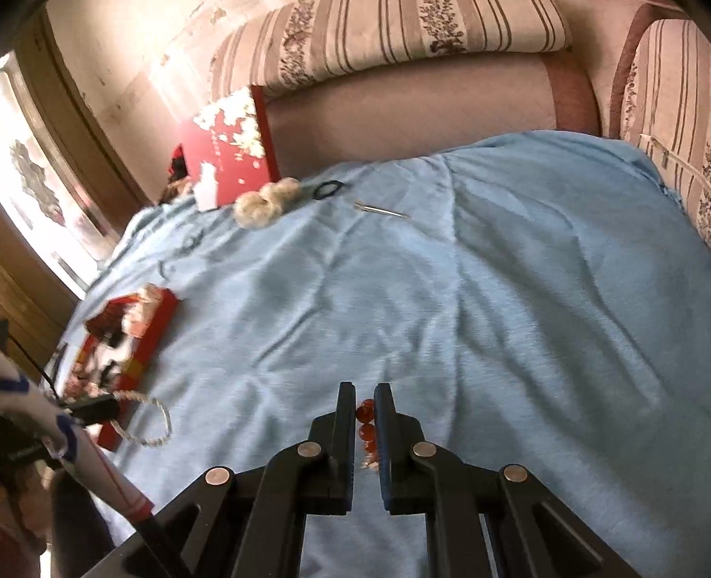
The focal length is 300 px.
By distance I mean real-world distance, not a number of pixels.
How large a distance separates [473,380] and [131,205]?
5.039ft

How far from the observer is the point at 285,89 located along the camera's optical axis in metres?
0.471

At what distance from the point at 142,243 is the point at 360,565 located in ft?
2.909

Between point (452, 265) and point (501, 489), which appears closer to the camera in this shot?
point (501, 489)

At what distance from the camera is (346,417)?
0.092 metres

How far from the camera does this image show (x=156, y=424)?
0.250 meters

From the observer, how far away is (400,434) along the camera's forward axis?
8.3 cm

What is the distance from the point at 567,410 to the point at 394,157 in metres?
0.505

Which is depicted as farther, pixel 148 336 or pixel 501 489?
pixel 148 336

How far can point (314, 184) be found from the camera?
1.640 feet

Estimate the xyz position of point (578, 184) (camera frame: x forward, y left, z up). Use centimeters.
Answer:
(28.7, -28.8, 14.5)

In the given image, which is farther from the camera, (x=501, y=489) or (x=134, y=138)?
(x=134, y=138)

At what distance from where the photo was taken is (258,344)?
0.287 m

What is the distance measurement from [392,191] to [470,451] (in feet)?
1.128

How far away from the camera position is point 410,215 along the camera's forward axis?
1.136ft

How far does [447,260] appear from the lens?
26.6cm

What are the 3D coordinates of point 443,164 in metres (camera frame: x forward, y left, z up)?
(0.415, -0.134, 0.194)
